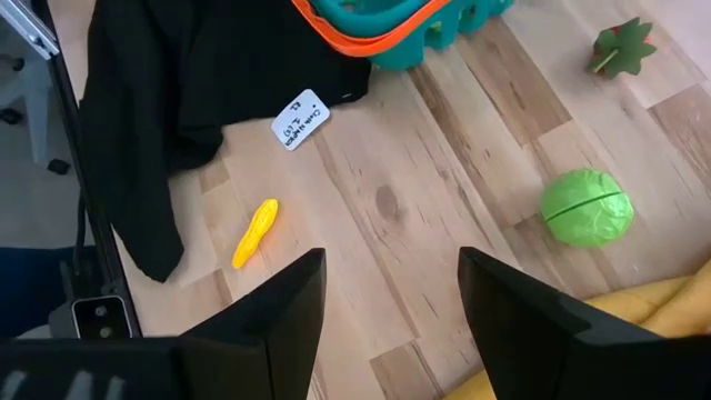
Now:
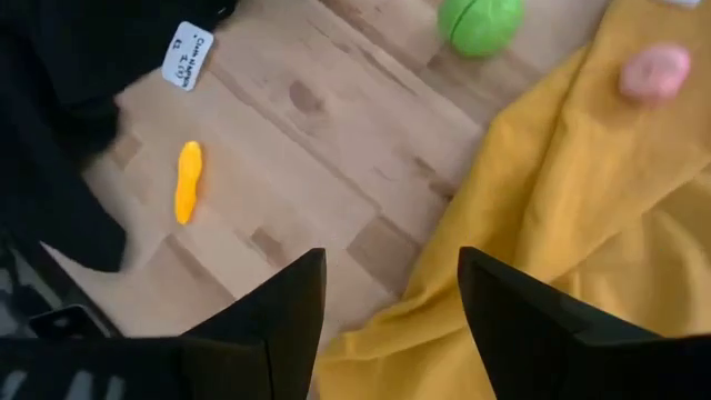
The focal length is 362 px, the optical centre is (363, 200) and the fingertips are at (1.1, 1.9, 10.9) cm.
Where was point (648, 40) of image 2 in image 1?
out of view
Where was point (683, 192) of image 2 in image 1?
out of view
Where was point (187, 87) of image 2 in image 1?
[289, 146]
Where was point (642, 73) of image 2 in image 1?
out of view
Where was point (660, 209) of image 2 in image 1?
out of view
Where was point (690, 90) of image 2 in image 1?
out of view
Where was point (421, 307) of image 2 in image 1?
out of view
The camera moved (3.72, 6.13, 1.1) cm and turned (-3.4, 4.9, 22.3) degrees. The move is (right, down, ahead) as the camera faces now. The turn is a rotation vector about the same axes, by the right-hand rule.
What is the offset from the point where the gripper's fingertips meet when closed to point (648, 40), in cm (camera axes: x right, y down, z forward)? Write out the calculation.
Match in image 1: out of view, so can't triangulate
Depth ≈ 22.0 cm
Right of the camera ≈ 17.6 cm
Down from the camera ≈ -9.9 cm
From the fingertips = (right, down, depth) − fingertips = (17.6, -9.9, 22.0) − (1.1, 1.9, 10.9) = (16.5, -11.8, 11.1) cm
Between the fingers? no
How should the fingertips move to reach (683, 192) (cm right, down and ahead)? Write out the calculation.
Match in image 1: out of view, so can't triangulate
Depth ≈ 21.8 cm
Right of the camera ≈ 19.6 cm
Down from the camera ≈ -0.5 cm
From the fingertips = (right, down, depth) − fingertips = (19.6, -0.5, 21.8) − (1.1, 1.9, 10.9) = (18.5, -2.4, 10.9) cm
Between the fingers? no
